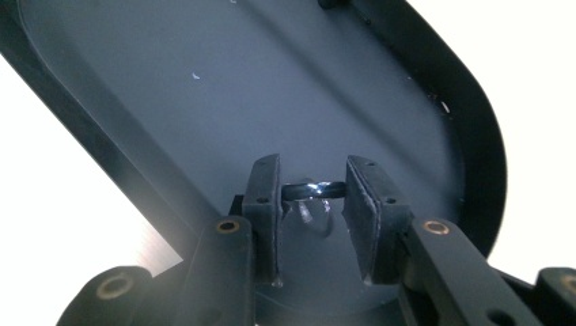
Q1. Say how far the point at (22, 114) is from the point at (534, 246). I need it in centimetres. Answer in JSON.
A1. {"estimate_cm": 29.1}

Q2. Compute the depth of the point at (534, 246) in camera coordinates. I need it in centimetres. Answer in JSON.
A2. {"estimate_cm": 16.6}

Q3. What depth does the camera see the point at (22, 114) at? I need it in centimetres. Answer in JSON.
A3. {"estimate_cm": 15.7}

Q4. Based on this photo, what's the distance between the point at (110, 203) and the point at (546, 198)? I need it in centimetres. Answer in JSON.
A4. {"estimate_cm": 24.3}

Q5. What's the distance to the point at (110, 203) from the camera position? I need it in centimetres. Answer in JSON.
A5. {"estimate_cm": 15.5}

Q6. Checking: how far is the point at (105, 139) from my camera right now? I need it in centimetres. Answer in JSON.
A6. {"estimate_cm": 15.4}

Q7. Is the point at (344, 124) less than 8.8 cm out from the lens? Answer in JSON.
A7. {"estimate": false}

Q8. Can you tell how far the point at (364, 41) is from the camera? I need it in centimetres. Answer in JSON.
A8. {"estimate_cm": 16.5}

